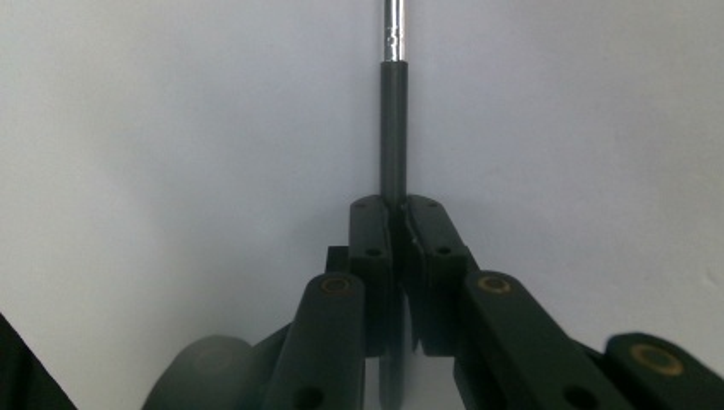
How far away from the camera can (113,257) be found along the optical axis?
0.114 m

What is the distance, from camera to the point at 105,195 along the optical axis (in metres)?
0.111

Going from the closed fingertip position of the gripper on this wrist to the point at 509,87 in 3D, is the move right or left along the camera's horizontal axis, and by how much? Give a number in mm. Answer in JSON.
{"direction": "right", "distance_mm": 33}

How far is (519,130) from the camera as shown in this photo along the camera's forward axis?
0.105 m

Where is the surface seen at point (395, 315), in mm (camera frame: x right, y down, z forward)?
(9, 28, 93)

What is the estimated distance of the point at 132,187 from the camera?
0.363 ft

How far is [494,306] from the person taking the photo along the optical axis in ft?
0.201

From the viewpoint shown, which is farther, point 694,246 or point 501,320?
point 694,246

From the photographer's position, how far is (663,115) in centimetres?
10.3

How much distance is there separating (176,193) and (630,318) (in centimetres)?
14.0

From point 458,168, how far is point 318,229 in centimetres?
4.4

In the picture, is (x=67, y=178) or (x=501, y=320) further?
(x=67, y=178)

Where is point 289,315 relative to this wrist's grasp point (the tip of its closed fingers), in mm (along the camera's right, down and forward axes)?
(-31, 27, 1)

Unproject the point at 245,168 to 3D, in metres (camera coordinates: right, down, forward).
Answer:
(-0.034, -0.011, 0.109)

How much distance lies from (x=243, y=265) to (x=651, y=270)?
0.121 metres

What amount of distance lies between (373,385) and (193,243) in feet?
0.218

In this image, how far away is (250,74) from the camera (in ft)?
0.346

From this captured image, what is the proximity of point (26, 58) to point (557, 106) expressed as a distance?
6.03 inches

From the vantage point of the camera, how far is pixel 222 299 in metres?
0.114

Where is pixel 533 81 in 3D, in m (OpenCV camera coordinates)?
(0.048, -0.034, 0.103)

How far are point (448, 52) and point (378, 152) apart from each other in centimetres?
3.4

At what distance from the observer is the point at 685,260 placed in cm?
10.7

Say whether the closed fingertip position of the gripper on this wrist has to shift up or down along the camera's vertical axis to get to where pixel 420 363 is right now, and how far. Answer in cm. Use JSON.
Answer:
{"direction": "down", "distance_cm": 3.7}

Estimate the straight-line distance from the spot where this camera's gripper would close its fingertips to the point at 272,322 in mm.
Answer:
47
